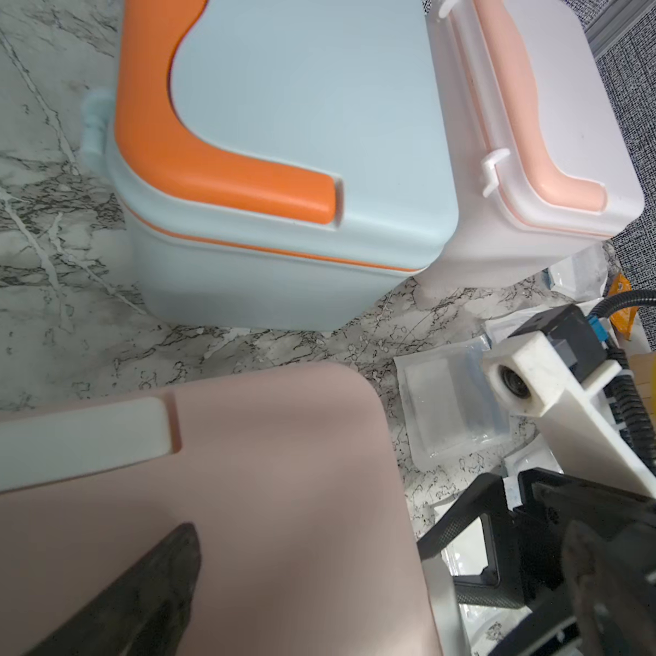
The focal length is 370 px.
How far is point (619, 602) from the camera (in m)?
0.071
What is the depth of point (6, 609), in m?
0.079
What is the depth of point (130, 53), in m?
0.128
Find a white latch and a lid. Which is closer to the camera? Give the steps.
White latch: pixel (501, 153), depth ~ 24.6 cm
Lid: pixel (275, 110), depth ~ 14.4 cm
Depths: 14.4 < 24.6
Closer to the camera: lid
